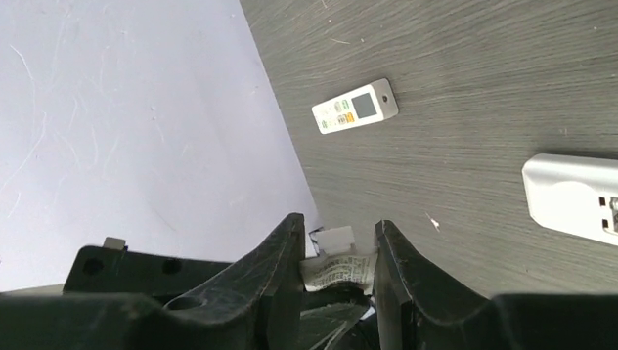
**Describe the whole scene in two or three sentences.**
A greyish-brown wood-grain surface holds a white remote with a small grey screen, and another white object is cut off at the right edge. A large, pale, scuffed surface fills the left side. At the bottom, the dark fingers of a gripper reach in, with a small whitish object between them.

**Which is more close to camera, the point at (317,42) or the point at (505,147)? Reply in plain English.**
The point at (505,147) is closer to the camera.

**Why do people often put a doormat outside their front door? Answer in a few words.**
To wipe dirt off shoes

**Depth-wise, which is further back, the point at (287,336) or the point at (487,59)? Reply in plain English.**
The point at (487,59), it's more distant.

**In this picture, how far from the camera is the point at (280,303)? Answer in millimeters. No need to be exact. Reply in plain English.**
That's 83 millimetres.

**How much distance separates the camera from the smaller remote near (355,107)? Answer in millimeters. No need to be exact. Reply in plain English.**
The depth is 414 millimetres.

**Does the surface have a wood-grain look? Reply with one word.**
Yes

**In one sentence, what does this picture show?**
A dark gripper is over a wood-grain surface where a white remote control lies near a large pale panel.

